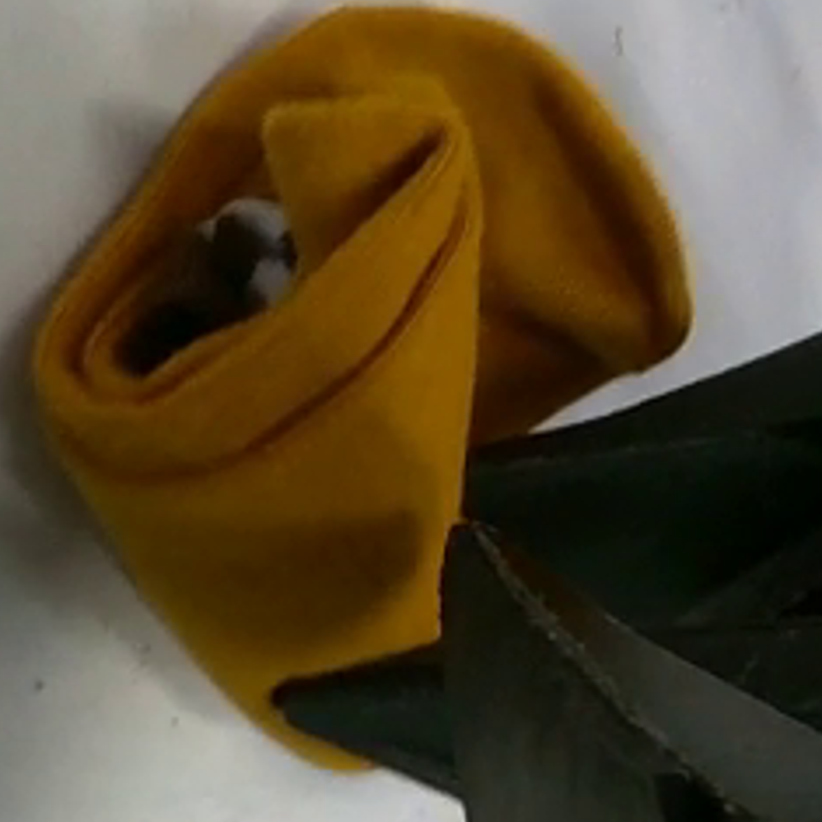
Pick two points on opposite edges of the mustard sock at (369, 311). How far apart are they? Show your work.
Real size ~ 8.6 cm
Opposite edges: (149, 599), (561, 60)
Apparent size = sqrt((561 - 149)**2 + (599 - 60)**2) = 678 px
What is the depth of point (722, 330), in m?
0.350
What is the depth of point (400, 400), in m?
0.153
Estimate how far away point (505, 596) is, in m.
0.122
